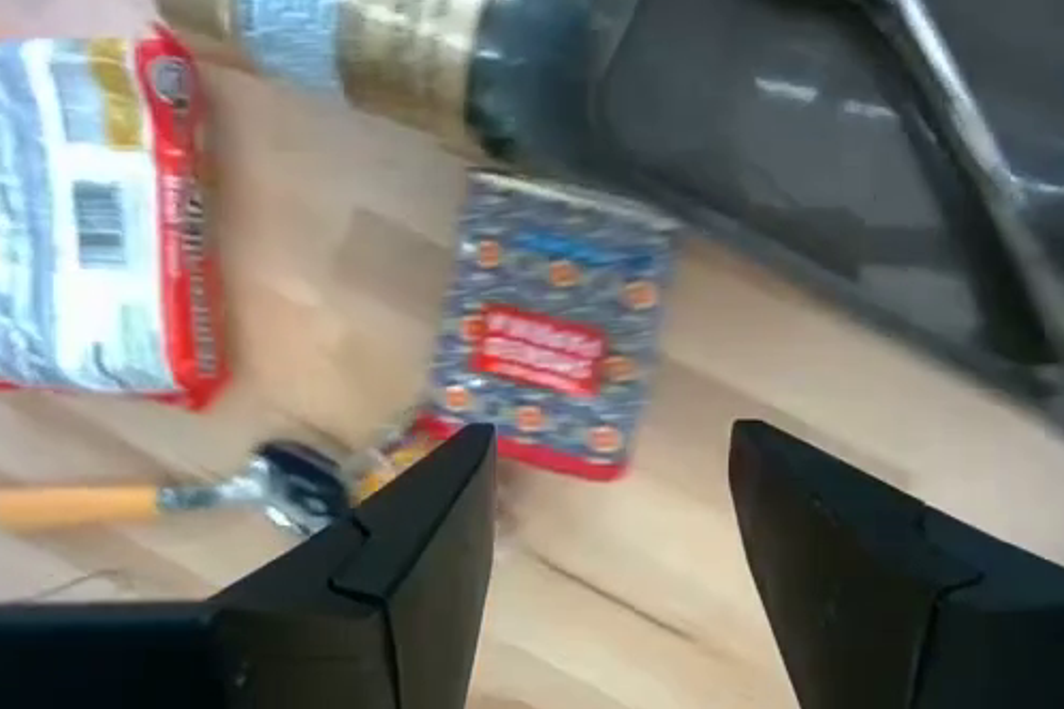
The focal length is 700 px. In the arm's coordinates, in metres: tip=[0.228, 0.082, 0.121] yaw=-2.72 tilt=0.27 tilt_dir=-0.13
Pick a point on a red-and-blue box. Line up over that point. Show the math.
Red-and-blue box: pixel (548, 327)
Going straight down, the gripper lands at: (683, 310)
Gap right in the image ≈ -0.035 m
Gap up in the image ≈ 0.002 m
Image right, in the arm's axes = (cos(yaw), sin(yaw)) = (cos(-2.72), sin(-2.72)) = (-0.912, -0.409)
Image up, in the arm's axes = (-sin(yaw), cos(yaw)) = (0.409, -0.912)
Move = gap right × image right + gap up × image up = -0.035 × (-0.912, -0.409) + 0.002 × (0.409, -0.912) = (0.033, 0.012) m
Target = tip + move = (0.228, 0.082) + (0.033, 0.012) = (0.261, 0.094) m
Distance to move = √(0.033² + 0.012²) = 0.035 m
Already lined up (within 0.02 m)? 0.035 ≥ 0.02, so no
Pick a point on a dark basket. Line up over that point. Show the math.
Dark basket: pixel (909, 109)
Going straight down, the gripper lands at: (683, 310)
Gap right in the image ≈ 0.066 m
Gap up in the image ≈ 0.065 m
Image right, in the arm's axes = (cos(yaw), sin(yaw)) = (cos(-2.72), sin(-2.72)) = (-0.912, -0.409)
Image up, in the arm's axes = (-sin(yaw), cos(yaw)) = (0.409, -0.912)
Move = gap right × image right + gap up × image up = 0.066 × (-0.912, -0.409) + 0.065 × (0.409, -0.912) = (-0.034, -0.086) m
Target = tip + move = (0.228, 0.082) + (-0.034, -0.086) = (0.194, -0.004) m
Distance to move = √((-0.034)² + (-0.086)²) = 0.092 m
Already lined up (within 0.02 m)? 0.092 ≥ 0.02, so no
